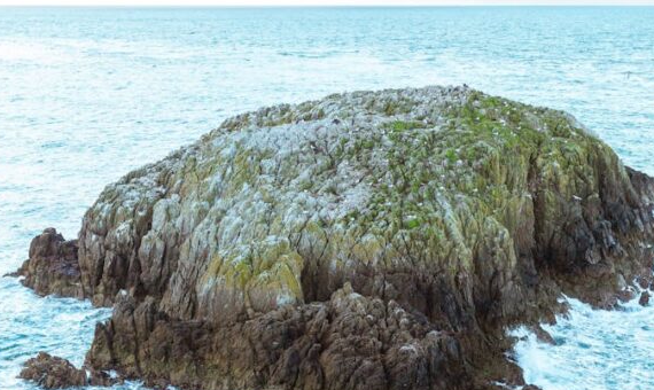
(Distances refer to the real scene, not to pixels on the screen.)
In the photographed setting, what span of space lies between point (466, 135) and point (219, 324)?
1736 centimetres

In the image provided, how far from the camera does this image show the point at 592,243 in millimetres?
43720

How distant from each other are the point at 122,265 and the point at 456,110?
20.2 m

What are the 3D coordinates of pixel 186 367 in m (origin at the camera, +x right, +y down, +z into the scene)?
(-5.69, 6.99, 34.95)

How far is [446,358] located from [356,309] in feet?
13.2

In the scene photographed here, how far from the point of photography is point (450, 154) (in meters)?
43.6

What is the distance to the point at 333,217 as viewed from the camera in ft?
127

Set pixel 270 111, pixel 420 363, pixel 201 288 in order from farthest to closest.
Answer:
pixel 270 111, pixel 201 288, pixel 420 363

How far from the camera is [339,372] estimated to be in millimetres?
31999

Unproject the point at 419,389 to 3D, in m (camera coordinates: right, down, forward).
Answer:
(3.39, 7.13, 31.37)

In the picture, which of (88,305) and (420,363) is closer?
(420,363)

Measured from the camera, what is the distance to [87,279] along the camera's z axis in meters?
44.3

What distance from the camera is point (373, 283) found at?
36547 mm

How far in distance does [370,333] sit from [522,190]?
14207mm

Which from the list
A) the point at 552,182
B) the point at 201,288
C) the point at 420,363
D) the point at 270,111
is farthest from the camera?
the point at 270,111

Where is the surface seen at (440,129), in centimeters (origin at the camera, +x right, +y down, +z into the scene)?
(608, -355, 4630)

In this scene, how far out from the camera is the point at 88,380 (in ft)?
116

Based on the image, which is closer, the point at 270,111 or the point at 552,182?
the point at 552,182

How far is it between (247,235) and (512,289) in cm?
1223

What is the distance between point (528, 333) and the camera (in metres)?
37.8

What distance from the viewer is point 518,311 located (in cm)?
3843

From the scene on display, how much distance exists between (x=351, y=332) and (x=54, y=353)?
1404 centimetres

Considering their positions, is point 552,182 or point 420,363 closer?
point 420,363
